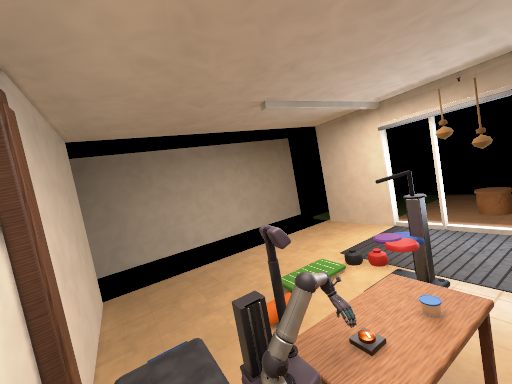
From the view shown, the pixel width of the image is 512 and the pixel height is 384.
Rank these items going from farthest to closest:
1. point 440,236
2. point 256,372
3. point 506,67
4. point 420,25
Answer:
point 440,236 > point 506,67 > point 420,25 > point 256,372

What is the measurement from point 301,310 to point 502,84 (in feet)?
17.04

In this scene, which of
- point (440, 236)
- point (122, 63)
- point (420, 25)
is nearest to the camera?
point (122, 63)

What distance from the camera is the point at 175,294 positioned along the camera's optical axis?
419.5 cm

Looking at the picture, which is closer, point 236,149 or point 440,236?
point 440,236

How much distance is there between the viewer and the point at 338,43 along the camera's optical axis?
2.41 meters

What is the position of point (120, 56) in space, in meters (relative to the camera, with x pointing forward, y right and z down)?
(1.956, -1.130, -1.130)

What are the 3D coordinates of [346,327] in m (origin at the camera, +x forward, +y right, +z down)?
(1.472, 0.568, 0.851)

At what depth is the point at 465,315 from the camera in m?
1.39

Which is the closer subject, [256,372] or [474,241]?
[256,372]

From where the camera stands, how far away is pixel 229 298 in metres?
3.70

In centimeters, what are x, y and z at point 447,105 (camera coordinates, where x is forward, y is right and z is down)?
(438.1, 357.8, -161.6)

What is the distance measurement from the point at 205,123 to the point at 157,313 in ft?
11.13

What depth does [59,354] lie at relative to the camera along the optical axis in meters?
1.39

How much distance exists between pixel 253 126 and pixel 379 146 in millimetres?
3078

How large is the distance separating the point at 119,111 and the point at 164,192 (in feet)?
12.81

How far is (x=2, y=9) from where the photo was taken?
1326 millimetres

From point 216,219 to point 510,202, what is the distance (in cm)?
712.8

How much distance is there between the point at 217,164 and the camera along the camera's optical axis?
7674mm

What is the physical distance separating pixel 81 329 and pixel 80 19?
281.7 centimetres

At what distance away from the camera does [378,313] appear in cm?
154.7

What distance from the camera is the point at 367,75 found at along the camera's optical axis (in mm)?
3530

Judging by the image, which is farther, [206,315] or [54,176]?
[206,315]
